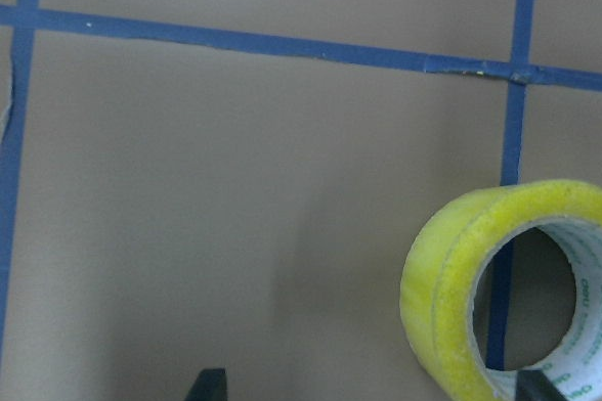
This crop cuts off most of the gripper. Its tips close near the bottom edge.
Work out how far left or right the tape at x=601, y=365 is from the claw.
The off-center distance of the tape at x=601, y=365 from the gripper centerline is 11.0 cm to the right.

Does the TCP fall short of the tape at x=601, y=365 after 10 cm along its heading? Answer yes or no.
no

